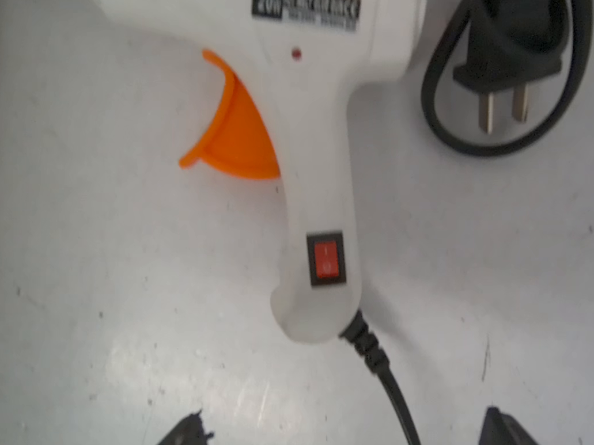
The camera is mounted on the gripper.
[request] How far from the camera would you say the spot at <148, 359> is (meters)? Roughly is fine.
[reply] It's about 0.14 m away.
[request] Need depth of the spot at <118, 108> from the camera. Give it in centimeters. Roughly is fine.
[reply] The camera is 13 cm from the spot at <118, 108>.
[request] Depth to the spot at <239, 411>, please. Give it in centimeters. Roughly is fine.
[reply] The depth is 15 cm.
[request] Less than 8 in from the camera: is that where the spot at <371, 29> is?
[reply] Yes.
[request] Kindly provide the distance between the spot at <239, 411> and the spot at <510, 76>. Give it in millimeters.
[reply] It comes to 136 mm.
